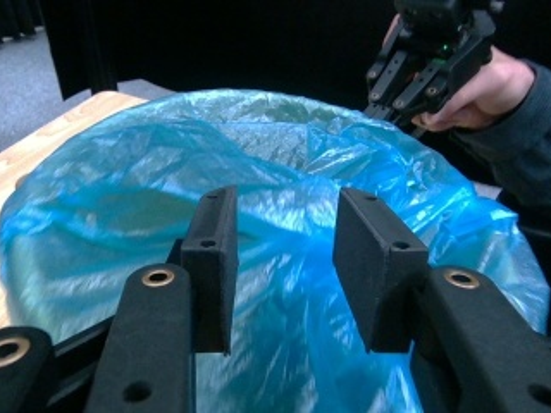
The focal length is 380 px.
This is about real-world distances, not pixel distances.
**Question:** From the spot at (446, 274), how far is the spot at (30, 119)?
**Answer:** 191.9 cm

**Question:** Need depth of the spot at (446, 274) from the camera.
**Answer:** 7.3 cm

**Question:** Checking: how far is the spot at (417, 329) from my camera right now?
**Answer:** 7.5 cm

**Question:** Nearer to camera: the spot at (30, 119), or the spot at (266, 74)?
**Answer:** the spot at (266, 74)

